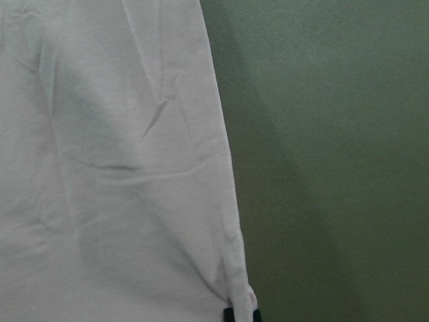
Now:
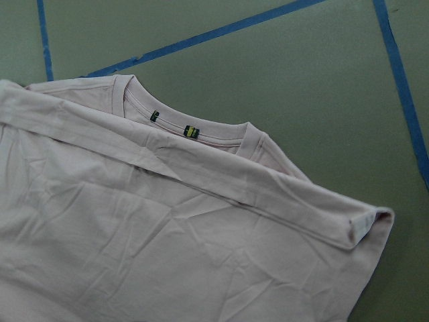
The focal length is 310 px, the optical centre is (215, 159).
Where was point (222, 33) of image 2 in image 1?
out of view
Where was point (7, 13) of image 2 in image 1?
out of view
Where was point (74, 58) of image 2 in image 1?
out of view
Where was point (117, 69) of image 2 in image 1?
out of view
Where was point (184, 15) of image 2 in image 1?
out of view
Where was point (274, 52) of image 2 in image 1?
out of view
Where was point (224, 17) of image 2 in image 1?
out of view
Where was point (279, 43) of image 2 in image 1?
out of view
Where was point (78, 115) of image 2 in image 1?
out of view
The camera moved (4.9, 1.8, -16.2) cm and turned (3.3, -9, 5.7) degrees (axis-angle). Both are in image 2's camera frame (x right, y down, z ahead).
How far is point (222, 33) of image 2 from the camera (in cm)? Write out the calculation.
In image 1: out of view, so can't triangulate
Depth by eye ≈ 34.3 cm
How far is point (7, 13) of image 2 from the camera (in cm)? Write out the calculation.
In image 1: out of view, so can't triangulate
Depth by eye ≈ 43.9 cm
